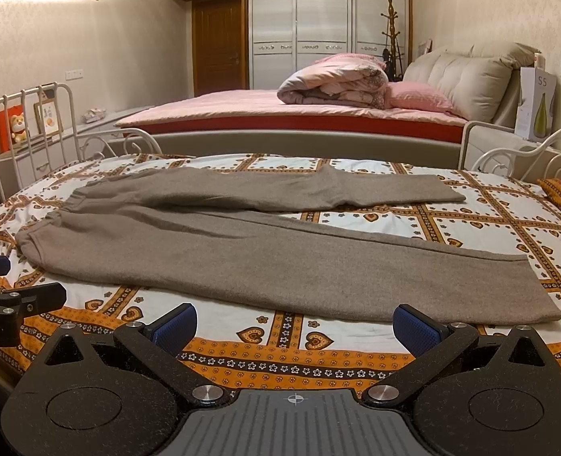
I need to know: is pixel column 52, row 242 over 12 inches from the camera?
Yes.
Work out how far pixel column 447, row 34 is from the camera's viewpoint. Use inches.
Approximately 76.5 inches.
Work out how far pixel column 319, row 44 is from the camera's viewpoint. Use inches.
Approximately 133.5 inches.
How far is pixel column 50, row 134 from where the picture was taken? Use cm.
Approximately 186.4 centimetres.
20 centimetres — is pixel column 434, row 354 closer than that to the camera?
Yes.
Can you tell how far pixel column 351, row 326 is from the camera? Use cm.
Approximately 28.0 centimetres.
